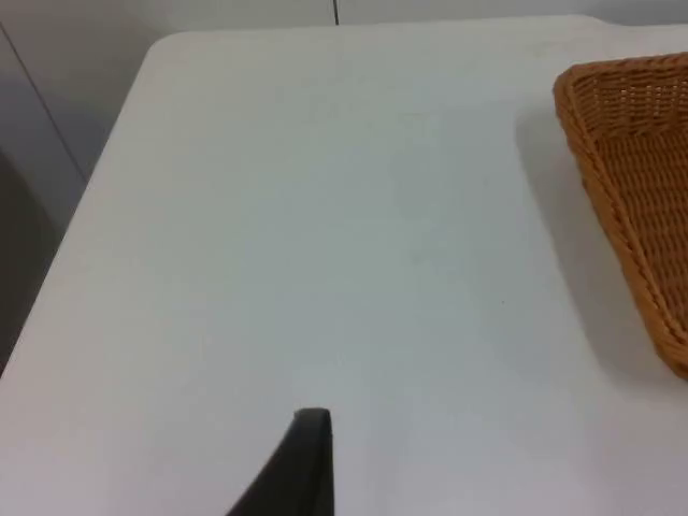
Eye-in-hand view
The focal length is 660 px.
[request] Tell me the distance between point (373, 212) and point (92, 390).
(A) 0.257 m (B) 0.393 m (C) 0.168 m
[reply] A
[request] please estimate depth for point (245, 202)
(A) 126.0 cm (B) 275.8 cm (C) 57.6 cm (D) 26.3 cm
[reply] C
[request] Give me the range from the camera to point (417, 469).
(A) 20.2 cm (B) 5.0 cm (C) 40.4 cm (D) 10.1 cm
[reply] C
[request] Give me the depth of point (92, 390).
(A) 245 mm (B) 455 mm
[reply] B
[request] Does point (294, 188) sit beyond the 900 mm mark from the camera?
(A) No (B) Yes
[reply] A
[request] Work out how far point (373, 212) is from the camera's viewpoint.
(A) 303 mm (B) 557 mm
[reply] B
